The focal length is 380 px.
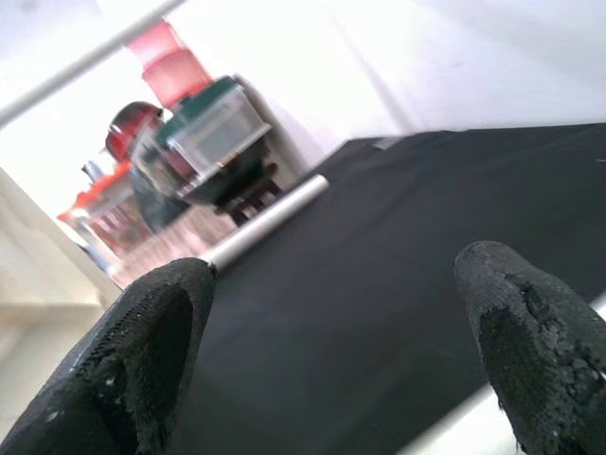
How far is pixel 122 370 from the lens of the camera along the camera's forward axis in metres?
0.061

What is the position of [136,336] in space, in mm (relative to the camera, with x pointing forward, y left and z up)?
(65, 29, -19)

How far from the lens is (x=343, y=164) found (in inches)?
30.94

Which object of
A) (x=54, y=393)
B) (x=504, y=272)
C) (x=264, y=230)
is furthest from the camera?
(x=264, y=230)

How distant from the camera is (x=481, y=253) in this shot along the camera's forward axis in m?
0.089

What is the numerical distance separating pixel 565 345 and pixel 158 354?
0.069 m

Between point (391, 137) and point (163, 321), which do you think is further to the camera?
point (391, 137)

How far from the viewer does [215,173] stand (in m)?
1.170

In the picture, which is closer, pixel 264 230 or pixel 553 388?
pixel 553 388

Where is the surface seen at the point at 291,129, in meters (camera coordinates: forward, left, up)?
(0.944, 0.031, 0.231)

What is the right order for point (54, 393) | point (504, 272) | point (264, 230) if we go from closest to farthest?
point (54, 393), point (504, 272), point (264, 230)

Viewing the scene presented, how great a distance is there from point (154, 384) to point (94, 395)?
11mm

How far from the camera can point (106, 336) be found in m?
0.063

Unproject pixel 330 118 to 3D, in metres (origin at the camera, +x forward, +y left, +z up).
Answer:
(0.839, -0.060, 0.230)

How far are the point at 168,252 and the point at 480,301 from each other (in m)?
1.451

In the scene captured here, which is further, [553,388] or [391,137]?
[391,137]

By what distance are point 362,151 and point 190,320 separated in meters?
0.729

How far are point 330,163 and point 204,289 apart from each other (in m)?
0.741

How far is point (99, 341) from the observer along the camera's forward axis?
62mm

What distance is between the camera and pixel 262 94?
3.103 feet

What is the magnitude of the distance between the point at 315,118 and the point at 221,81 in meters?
0.391

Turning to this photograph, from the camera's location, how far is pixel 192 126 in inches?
44.28

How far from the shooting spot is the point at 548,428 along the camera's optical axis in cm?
6.5
